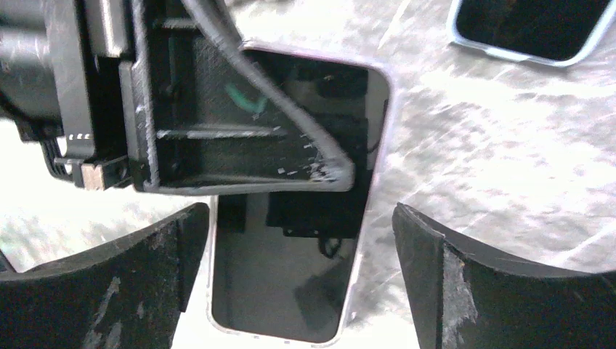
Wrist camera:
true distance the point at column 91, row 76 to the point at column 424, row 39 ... 0.208 m
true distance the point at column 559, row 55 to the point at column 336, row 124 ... 0.138 m
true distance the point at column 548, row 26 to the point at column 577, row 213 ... 0.105 m
